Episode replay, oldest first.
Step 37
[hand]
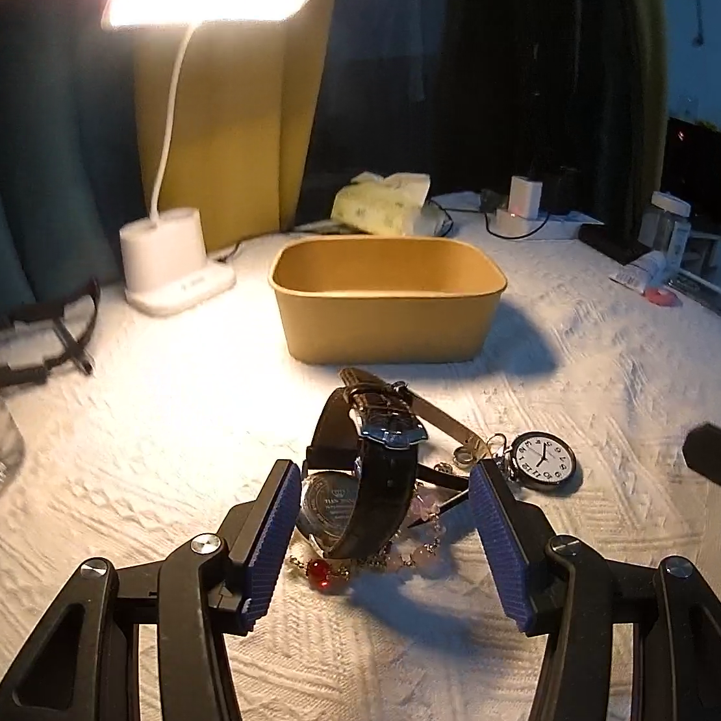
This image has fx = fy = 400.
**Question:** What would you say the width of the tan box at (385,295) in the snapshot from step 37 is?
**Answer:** 14.4 cm

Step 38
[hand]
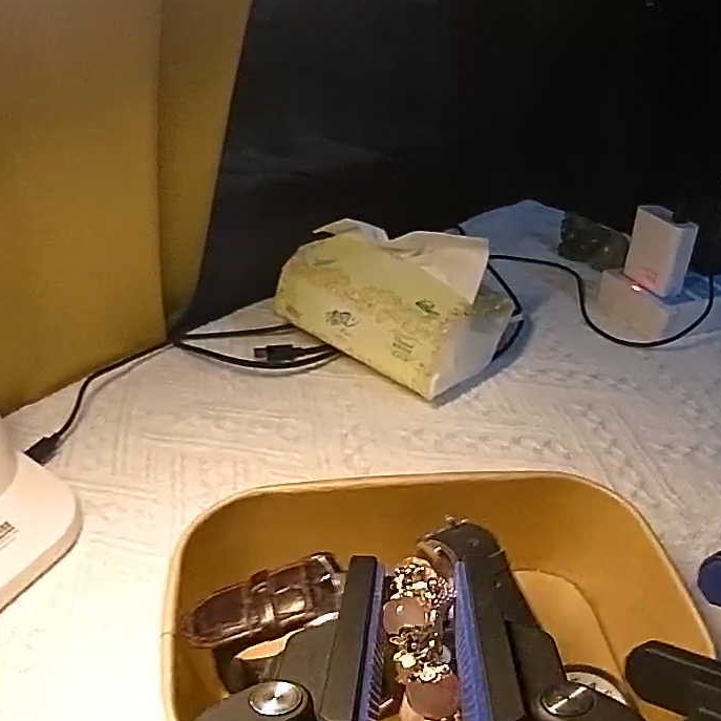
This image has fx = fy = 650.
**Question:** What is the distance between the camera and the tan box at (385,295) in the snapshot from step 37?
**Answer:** 23.9 cm

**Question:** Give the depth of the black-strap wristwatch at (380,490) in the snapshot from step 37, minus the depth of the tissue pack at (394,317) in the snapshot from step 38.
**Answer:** -22.1 cm

